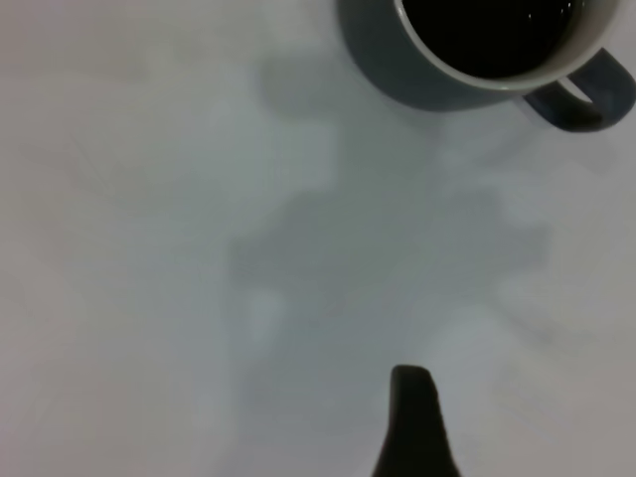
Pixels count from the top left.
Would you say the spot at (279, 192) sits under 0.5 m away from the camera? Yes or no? Yes
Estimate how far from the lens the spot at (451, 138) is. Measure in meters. 0.302
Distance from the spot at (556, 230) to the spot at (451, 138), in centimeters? 7.6
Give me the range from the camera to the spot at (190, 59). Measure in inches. 11.0
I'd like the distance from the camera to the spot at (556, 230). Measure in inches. 12.6
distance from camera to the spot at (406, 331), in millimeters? 320
